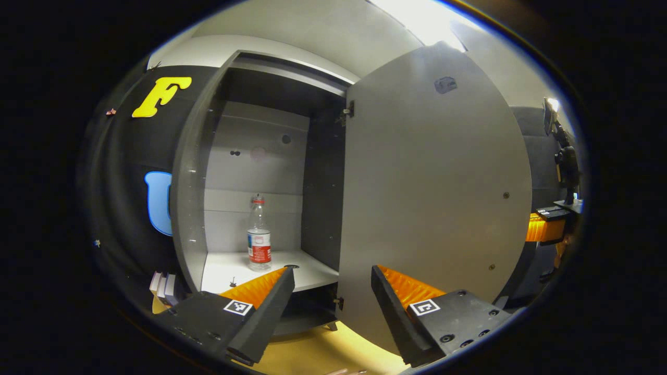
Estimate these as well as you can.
> Distance of the cabinet door at pixel (437, 198) from the lens? Reply in plain English.
Roughly 21.3 centimeters from the viewpoint.
> How far is pixel (374, 146) away from the cabinet shelf at pixel (310, 273)? Reply in plain English.
Roughly 39.5 centimeters in a straight line.
> Of pixel (203, 123) and the cabinet shelf at pixel (310, 273), which sits deeper in the scene? Reply in plain English.
The cabinet shelf at pixel (310, 273) is the more distant one.
